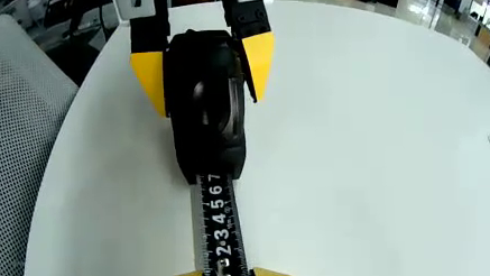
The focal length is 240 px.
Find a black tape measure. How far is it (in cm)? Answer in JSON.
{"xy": [222, 246], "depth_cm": 12.1}
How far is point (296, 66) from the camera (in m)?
0.26
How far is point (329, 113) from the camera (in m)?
0.21
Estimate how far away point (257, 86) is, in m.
0.15
